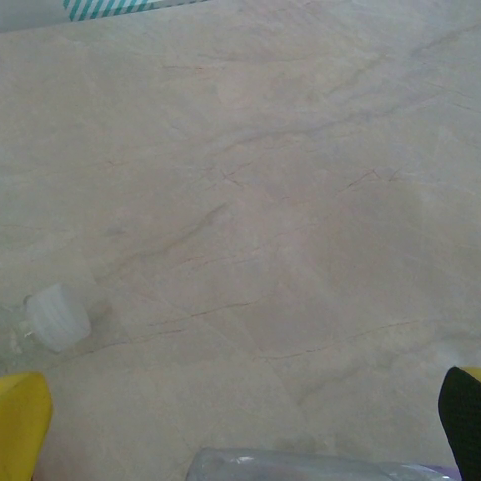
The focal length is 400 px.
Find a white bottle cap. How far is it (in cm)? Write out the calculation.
Position in the image: (59, 321)
Endpoints: (44, 290), (72, 345)
Size in pixels = √((72 - 44)² + (345 - 290)²) = 62 px
True size ≈ 3.1 cm
Distance from the camera = focal length · true size / size in pixels = 400 · 3.1 / 62 = 20.0 cm
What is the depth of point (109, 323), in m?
0.228
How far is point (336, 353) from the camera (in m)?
0.207
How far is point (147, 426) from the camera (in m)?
0.199
